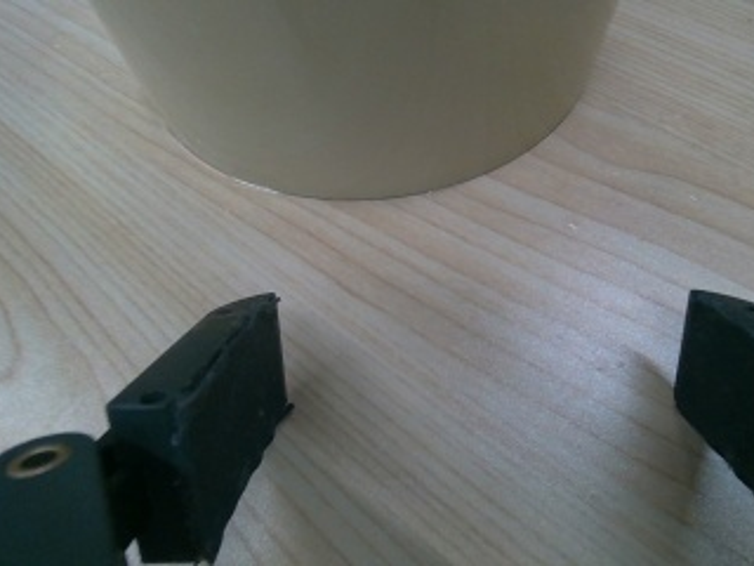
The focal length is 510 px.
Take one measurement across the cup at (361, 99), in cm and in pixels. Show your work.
Real size ≈ 10.5 cm
Edges: (154, 99), (576, 99)
Size in pixels = 576 − 154 = 422 px
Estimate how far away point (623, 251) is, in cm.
11.8
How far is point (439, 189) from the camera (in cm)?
12.7
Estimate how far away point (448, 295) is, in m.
0.113
